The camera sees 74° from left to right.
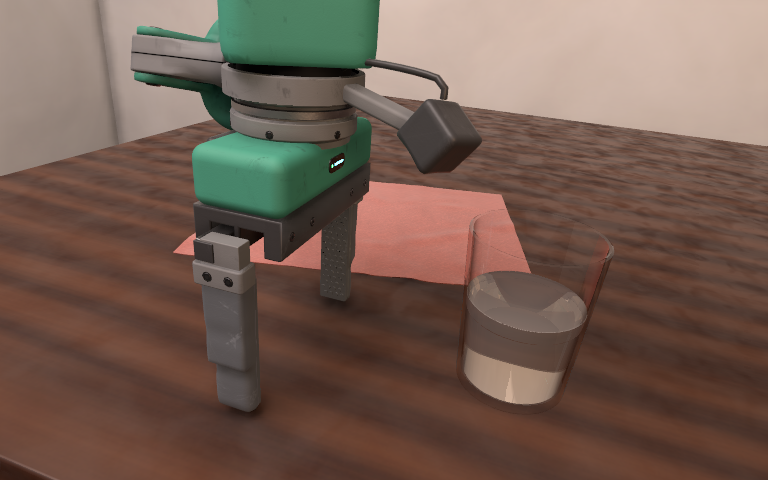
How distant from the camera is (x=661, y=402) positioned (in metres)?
0.301

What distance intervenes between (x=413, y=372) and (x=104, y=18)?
167.9 centimetres

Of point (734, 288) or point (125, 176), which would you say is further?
point (125, 176)

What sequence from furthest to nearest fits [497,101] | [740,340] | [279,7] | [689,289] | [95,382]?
[497,101]
[689,289]
[740,340]
[95,382]
[279,7]

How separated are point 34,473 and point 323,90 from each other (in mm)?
213

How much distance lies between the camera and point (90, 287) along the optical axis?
369mm

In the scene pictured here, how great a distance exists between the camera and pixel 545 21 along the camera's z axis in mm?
1158

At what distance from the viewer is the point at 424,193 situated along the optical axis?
1.990 feet

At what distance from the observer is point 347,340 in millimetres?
333

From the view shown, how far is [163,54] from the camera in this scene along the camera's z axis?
26.3 cm

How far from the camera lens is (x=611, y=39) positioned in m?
1.128

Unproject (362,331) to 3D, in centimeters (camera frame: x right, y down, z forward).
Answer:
(-1.4, 6.1, 34.4)

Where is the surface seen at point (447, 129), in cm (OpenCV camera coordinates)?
(2.6, -4.5, 20.7)

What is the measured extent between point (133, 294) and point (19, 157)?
1342mm

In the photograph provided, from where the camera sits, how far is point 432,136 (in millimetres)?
211

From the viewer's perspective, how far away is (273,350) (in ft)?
1.045

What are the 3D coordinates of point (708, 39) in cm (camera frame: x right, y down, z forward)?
(67.6, -41.8, 107.0)

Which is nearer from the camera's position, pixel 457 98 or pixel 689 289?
pixel 689 289

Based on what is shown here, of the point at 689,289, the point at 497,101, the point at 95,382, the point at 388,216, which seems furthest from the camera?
the point at 497,101

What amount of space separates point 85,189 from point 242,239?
1.335ft

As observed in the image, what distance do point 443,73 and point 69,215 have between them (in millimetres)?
990

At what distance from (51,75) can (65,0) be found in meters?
0.212

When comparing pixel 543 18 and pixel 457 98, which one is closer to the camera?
pixel 543 18
